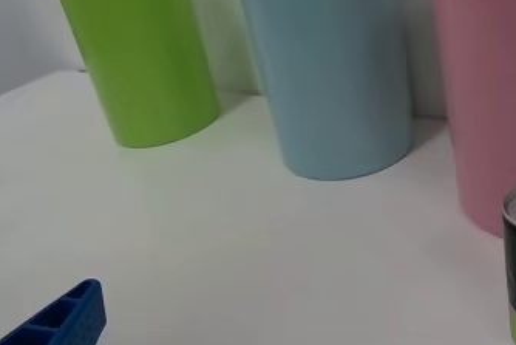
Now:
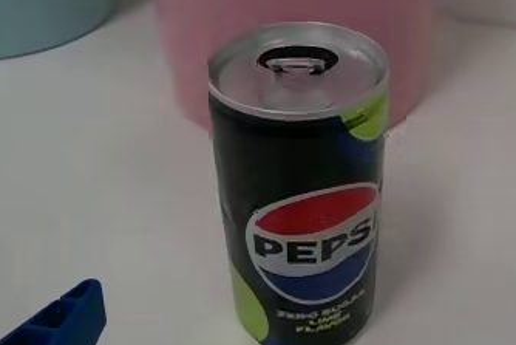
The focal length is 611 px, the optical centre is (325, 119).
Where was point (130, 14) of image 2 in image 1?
[424, 147]
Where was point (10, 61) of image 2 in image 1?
[353, 180]
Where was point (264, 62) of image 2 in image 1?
out of view
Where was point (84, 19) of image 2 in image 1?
[396, 152]
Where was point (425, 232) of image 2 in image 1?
out of view
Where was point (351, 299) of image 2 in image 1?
out of view
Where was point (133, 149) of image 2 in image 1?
[439, 241]
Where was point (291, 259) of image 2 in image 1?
out of view
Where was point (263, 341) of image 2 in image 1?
out of view
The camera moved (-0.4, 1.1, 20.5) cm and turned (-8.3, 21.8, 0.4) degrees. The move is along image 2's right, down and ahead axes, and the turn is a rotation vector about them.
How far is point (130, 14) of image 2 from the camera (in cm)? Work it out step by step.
Same point in image 1: (424, 147)
Lens distortion: small
With the camera's turn undone = (424, 147) rotated by (8.3, -21.8, -0.4) degrees = (188, 57)
Shift in x = 188 - 130 = 58 px
Pixels from centre = 188 - 325 = -137 px
Depth = (focal length * move right - pixels from centre * move ahead) / shift = (611 * (-0.4) - (-137) * 20.5) / 58 = (-244.4 - (-2808.5)) / 58 = 2564.1 / 58 = 44.2 cm
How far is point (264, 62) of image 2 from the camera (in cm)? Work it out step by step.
Same point in image 1: out of view, so can't triangulate
Depth by eye ~ 18.2 cm
